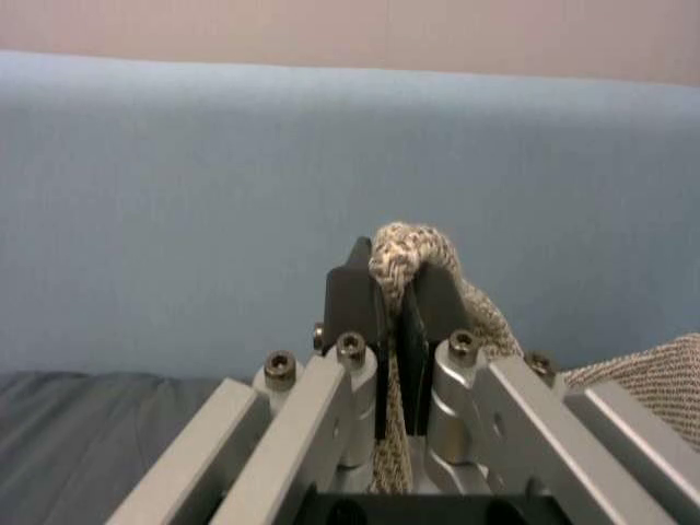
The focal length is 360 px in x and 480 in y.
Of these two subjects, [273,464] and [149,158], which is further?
[149,158]

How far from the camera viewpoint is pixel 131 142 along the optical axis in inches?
19.38

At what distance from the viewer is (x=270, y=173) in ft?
1.709

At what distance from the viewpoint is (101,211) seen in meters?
0.517

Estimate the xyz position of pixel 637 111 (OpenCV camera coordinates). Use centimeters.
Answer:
(44.9, -17.8, 54.1)

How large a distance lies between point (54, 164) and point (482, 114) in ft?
2.028

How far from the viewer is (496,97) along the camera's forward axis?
527mm

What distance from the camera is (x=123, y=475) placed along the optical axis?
16.70 inches

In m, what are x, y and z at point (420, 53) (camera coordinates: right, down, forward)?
(0.129, -0.279, 0.618)

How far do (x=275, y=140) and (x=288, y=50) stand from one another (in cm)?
16.1

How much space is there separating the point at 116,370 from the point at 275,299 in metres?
0.292

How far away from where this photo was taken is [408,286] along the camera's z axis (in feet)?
0.378

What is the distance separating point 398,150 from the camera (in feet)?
1.731

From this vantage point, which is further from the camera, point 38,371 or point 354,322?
point 38,371

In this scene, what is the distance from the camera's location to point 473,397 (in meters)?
0.086

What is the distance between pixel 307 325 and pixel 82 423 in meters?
0.332

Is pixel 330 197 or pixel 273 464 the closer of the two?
pixel 273 464

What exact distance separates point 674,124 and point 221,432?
0.740 m

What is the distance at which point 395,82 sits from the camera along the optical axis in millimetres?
523

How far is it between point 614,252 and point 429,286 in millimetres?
661

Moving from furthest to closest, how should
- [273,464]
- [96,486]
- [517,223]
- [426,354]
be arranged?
[517,223] → [96,486] → [426,354] → [273,464]

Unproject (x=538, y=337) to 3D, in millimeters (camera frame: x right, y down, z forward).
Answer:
(356, 101, 654)

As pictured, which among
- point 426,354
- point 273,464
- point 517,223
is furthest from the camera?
point 517,223
